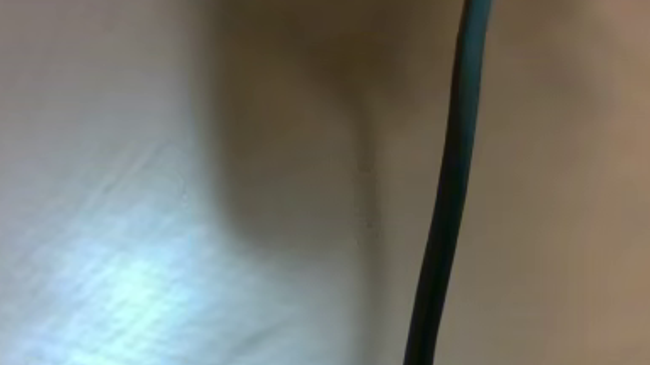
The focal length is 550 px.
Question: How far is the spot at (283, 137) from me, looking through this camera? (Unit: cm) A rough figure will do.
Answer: Around 15 centimetres.

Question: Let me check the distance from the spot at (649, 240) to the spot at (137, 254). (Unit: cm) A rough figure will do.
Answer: Around 16 centimetres.

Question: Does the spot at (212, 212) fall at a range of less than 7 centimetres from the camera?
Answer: No.

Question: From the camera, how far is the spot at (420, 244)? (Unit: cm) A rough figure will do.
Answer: Around 16 centimetres.

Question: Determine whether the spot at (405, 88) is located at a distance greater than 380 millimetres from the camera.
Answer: No.

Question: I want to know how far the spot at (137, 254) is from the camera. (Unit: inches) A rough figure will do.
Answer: Around 6 inches.

